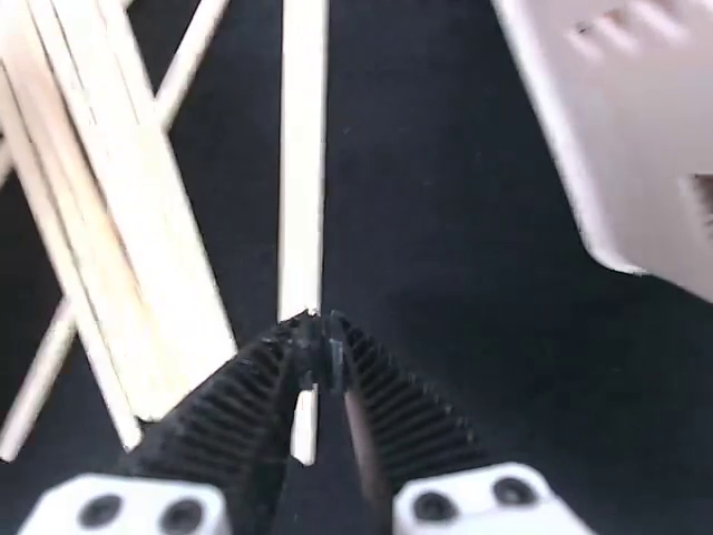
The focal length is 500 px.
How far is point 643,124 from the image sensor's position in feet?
0.42

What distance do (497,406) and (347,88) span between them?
0.13m

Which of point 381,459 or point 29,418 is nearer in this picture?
point 381,459

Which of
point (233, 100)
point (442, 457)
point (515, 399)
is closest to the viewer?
point (442, 457)

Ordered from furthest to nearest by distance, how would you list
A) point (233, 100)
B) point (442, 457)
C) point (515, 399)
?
point (515, 399) → point (233, 100) → point (442, 457)

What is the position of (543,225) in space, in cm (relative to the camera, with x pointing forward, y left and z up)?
(17.5, -6.6, 1.2)

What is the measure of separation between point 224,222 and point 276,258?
2.1 cm

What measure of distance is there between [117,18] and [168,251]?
7.1 centimetres

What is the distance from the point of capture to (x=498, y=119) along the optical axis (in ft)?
0.54

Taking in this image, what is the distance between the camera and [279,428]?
0.340 ft

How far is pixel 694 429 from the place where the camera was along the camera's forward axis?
204 mm

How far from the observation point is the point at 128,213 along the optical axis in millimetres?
163

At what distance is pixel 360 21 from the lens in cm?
15.4

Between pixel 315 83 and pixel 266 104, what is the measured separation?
0.02 metres

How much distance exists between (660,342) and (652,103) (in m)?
0.11

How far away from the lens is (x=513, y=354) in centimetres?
18.9

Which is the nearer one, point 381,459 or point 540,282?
point 381,459

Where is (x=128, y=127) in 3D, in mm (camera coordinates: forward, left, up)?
(157, 68, 41)

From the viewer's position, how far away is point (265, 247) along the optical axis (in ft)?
0.56

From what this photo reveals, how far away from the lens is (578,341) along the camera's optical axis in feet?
0.62

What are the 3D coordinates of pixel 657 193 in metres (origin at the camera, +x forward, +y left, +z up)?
(0.135, -0.082, 0.018)

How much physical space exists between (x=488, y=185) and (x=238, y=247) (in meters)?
0.09
